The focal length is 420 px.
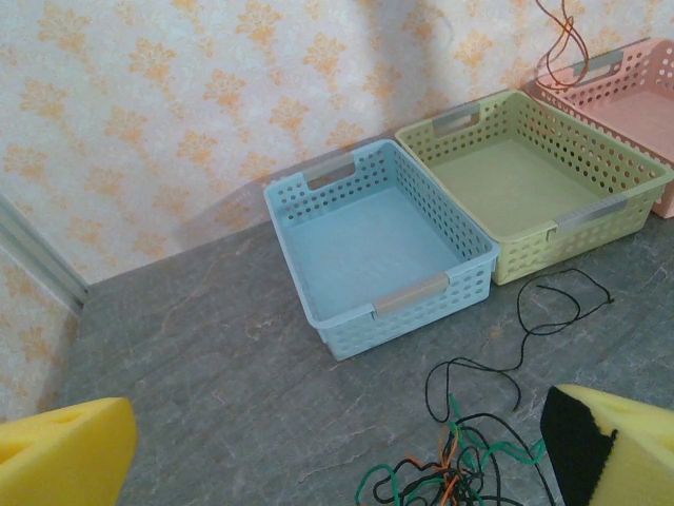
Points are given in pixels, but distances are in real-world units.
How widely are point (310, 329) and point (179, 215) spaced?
0.30 m

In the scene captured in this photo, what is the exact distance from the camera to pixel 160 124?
1.854ft

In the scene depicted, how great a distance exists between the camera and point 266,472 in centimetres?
40.0

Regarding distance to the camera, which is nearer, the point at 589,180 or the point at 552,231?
the point at 552,231

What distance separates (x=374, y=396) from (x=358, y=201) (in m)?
0.33

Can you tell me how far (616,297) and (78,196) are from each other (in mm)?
706

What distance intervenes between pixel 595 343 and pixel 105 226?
2.196 ft

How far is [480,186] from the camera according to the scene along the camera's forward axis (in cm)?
61.5

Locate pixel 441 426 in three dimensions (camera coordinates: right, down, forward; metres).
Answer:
(0.104, 0.163, 0.390)

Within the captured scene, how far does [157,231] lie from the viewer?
66.6 centimetres

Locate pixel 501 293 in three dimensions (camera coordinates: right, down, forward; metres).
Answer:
(0.197, 0.046, 0.478)

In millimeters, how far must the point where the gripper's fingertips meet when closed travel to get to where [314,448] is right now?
350

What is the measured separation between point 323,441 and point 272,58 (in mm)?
470

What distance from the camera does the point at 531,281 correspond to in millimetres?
479

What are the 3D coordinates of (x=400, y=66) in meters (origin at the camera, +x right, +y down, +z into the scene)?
(0.099, -0.268, 0.592)

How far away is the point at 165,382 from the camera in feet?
1.67

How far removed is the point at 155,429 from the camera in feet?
1.53

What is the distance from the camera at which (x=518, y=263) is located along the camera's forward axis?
45.9 centimetres

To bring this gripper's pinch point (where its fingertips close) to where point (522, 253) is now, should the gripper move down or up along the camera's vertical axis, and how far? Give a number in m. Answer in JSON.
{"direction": "up", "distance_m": 0.035}

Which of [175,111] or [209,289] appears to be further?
[209,289]

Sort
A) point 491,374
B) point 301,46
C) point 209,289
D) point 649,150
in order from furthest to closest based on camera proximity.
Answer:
point 209,289 > point 301,46 > point 649,150 > point 491,374

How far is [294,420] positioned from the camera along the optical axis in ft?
1.42

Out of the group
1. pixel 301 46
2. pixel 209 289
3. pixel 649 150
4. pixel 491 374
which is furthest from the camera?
pixel 209 289

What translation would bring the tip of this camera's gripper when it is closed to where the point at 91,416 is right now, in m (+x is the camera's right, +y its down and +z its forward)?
(-0.048, -0.003, -0.013)

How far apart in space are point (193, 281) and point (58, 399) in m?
0.23

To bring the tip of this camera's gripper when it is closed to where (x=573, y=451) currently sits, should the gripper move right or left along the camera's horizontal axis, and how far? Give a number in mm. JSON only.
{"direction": "right", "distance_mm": 47}

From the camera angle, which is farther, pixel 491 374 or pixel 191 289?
pixel 191 289
